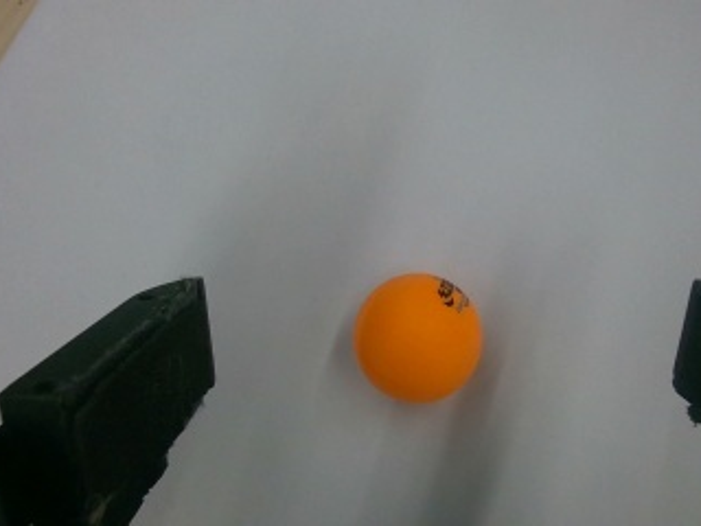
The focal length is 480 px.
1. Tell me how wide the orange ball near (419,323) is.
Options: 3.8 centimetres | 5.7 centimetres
3.8 centimetres
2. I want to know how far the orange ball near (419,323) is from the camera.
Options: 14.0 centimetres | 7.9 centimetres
14.0 centimetres
